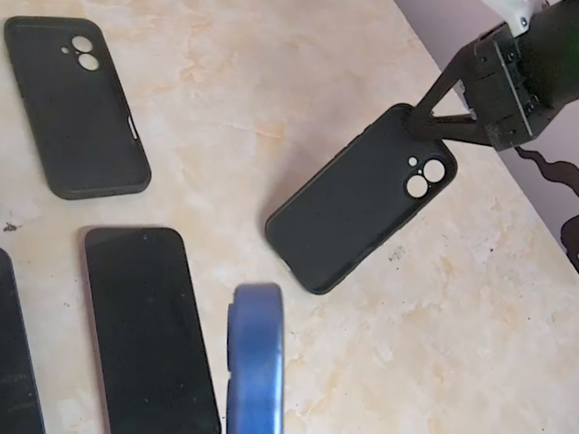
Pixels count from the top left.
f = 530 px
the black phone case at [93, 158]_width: 77 mm.
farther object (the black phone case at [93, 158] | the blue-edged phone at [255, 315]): The black phone case.
